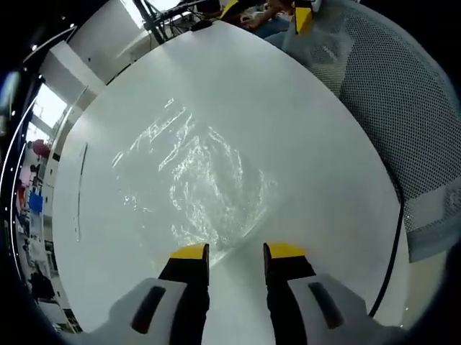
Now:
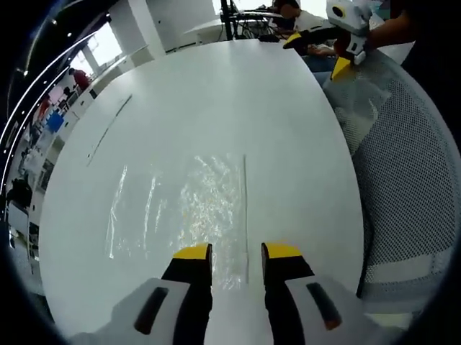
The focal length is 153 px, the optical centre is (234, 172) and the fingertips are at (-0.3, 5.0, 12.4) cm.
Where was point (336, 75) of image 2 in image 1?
[302, 27]
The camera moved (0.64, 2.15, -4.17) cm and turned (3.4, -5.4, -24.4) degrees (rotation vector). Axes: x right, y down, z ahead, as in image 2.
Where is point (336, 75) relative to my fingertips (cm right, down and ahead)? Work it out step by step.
In image 1: (302, 27)
Lens distortion: too large to triangulate
Estimated depth ≈ 15.8 cm
Right of the camera ≈ 15.7 cm
Down from the camera ≈ -15.1 cm
Offset = (right, down, depth) − fingertips = (15.7, -15.1, 15.8) − (-0.3, 5.0, 12.4) = (16.0, -20.1, 3.4) cm
Between the fingers? no
